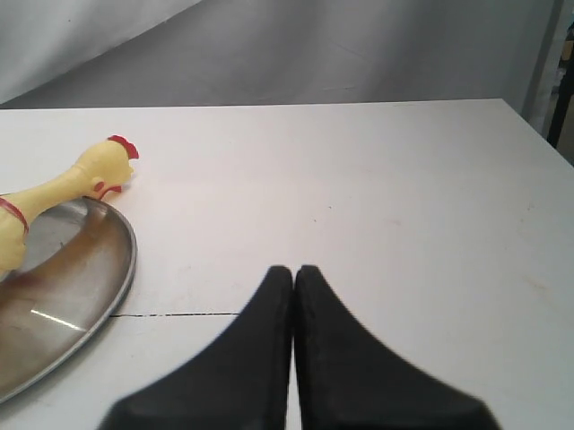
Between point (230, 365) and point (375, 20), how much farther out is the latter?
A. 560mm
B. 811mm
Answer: B. 811mm
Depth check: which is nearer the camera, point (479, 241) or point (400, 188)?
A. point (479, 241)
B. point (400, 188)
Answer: A. point (479, 241)
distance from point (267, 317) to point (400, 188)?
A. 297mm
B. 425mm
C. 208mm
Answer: B. 425mm
